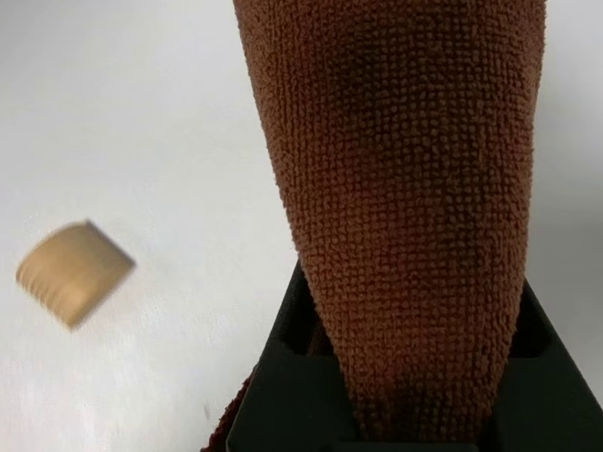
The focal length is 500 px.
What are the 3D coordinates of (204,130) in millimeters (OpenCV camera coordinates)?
(-47, -48, 252)

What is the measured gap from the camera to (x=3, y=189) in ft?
0.79

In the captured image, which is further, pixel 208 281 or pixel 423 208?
pixel 208 281

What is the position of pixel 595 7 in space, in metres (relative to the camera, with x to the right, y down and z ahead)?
(0.178, -0.133, 0.281)

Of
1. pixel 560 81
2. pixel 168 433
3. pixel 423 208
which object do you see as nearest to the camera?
pixel 423 208

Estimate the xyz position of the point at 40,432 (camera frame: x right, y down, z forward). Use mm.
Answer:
(-112, 90, 226)

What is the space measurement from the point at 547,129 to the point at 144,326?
9.26 inches

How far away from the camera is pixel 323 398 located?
0.08 metres

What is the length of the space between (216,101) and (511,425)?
0.722 feet

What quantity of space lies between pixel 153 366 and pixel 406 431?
0.18m

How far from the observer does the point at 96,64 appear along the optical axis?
0.25 meters

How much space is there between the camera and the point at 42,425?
8.90 inches

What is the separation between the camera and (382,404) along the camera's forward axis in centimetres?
7.3

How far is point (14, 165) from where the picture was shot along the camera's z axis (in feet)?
0.80

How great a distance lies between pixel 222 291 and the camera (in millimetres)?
240

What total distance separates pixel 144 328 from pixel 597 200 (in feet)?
0.81

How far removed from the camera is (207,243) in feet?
0.80

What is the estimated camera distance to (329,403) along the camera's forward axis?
75 mm

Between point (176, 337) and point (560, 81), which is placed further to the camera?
point (560, 81)

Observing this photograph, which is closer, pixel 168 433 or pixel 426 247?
pixel 426 247

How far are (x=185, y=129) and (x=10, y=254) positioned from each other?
9.6 centimetres

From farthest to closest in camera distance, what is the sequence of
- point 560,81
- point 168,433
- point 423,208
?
point 560,81 → point 168,433 → point 423,208

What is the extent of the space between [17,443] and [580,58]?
0.35m
